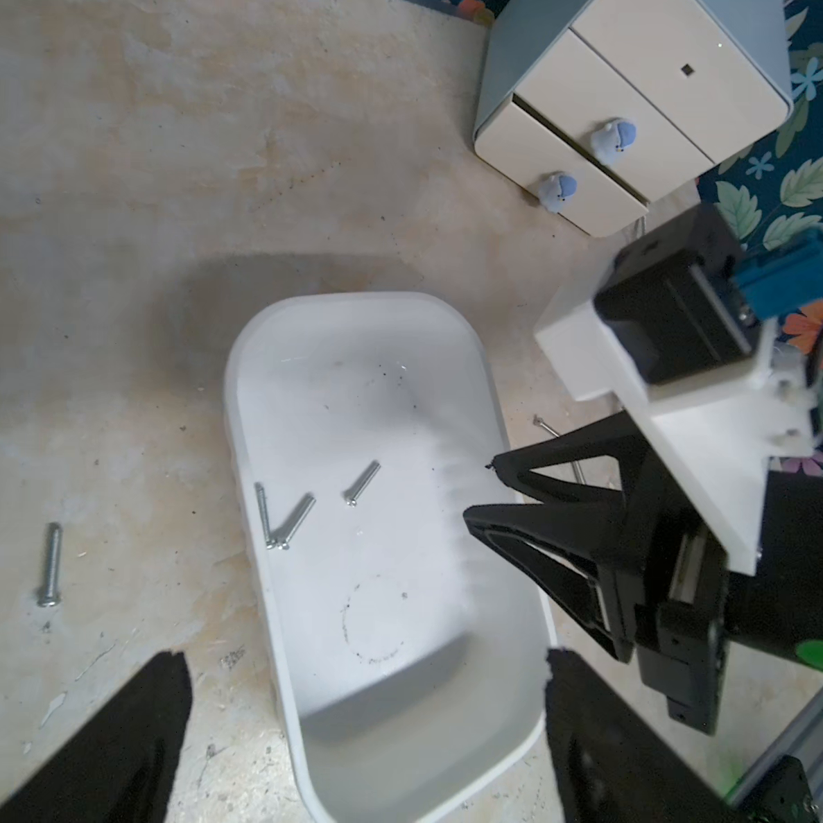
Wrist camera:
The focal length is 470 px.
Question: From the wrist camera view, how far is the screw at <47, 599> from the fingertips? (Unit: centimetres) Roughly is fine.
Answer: around 20 cm

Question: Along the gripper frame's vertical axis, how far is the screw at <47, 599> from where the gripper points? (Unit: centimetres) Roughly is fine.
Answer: down: 8 cm

